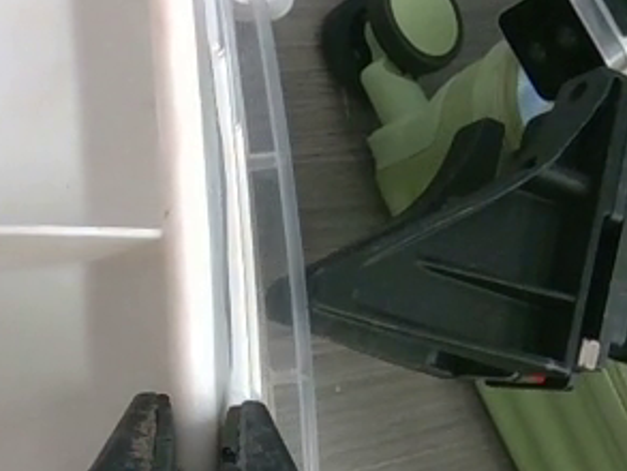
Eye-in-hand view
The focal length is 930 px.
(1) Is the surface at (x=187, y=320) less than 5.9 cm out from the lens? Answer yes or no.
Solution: no
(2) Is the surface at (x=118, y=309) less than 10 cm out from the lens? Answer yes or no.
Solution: no
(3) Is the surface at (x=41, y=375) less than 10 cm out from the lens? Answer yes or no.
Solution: no
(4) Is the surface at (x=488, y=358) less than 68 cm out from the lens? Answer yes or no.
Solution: yes
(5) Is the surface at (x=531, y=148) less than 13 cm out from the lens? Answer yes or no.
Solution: no
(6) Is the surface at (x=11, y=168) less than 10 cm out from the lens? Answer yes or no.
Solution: no
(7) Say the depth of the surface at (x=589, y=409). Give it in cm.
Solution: 41.8 cm
